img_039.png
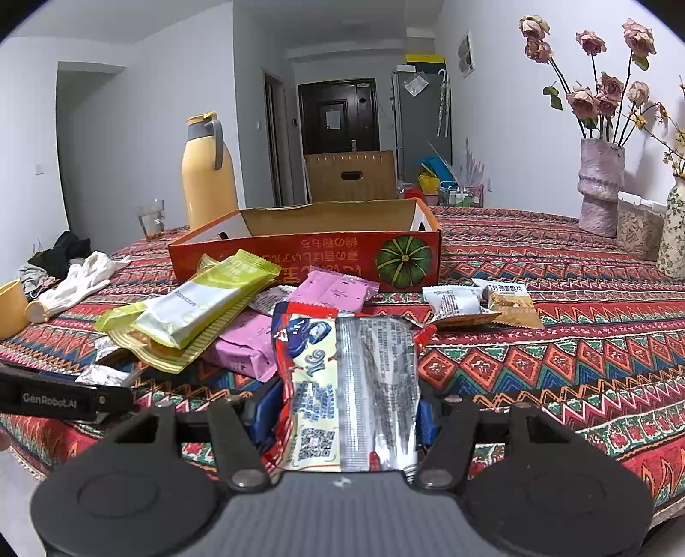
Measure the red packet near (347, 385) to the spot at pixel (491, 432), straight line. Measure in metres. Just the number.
0.055

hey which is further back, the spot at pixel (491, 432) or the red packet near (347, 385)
red packet near (347, 385)

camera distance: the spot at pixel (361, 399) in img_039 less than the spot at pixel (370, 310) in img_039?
Yes

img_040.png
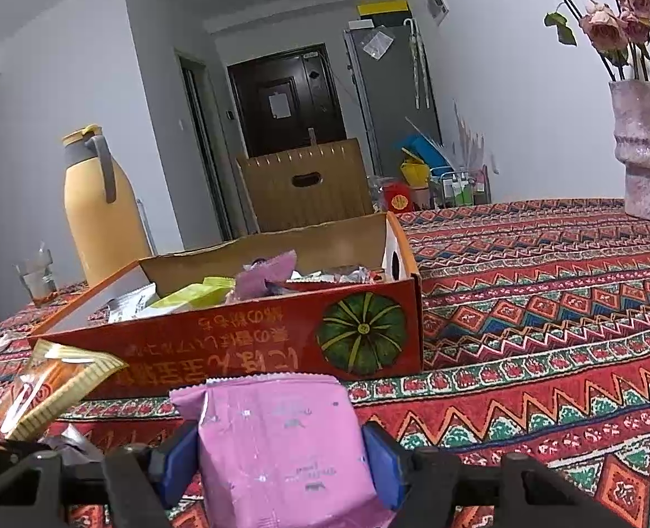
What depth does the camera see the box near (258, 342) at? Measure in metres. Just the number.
0.268

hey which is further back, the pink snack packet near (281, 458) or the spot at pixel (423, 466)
pink snack packet near (281, 458)

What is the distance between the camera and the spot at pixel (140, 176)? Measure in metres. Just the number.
2.765

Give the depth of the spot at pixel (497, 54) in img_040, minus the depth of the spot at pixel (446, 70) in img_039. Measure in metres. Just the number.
-0.935

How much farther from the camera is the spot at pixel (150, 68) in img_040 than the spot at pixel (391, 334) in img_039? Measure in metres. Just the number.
2.575

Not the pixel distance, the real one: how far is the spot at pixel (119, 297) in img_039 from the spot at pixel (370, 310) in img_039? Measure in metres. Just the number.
0.381

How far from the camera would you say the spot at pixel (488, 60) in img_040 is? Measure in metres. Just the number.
1.570

